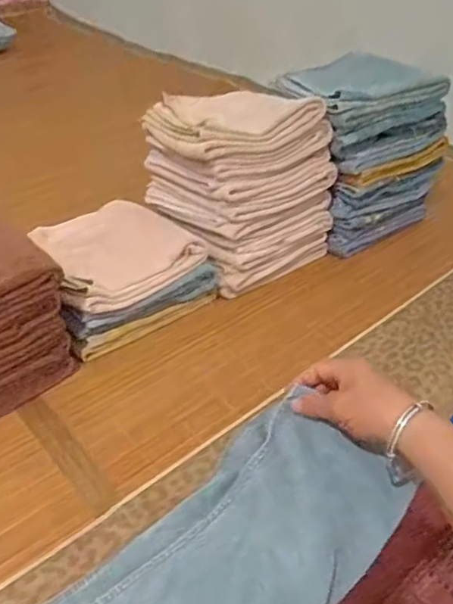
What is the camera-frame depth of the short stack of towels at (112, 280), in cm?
64.6
